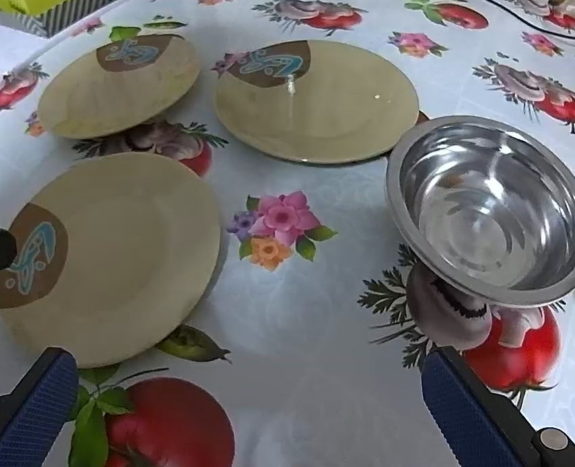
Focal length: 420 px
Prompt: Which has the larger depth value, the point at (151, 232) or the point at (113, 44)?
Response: The point at (113, 44).

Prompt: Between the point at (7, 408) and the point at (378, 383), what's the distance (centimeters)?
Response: 16.3 cm.

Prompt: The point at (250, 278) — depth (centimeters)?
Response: 22.4 cm.

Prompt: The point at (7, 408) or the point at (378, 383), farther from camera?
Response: The point at (378, 383).

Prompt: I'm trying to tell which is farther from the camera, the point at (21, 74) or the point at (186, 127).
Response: The point at (21, 74).

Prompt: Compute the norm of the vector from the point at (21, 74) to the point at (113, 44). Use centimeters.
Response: 12.1 cm.

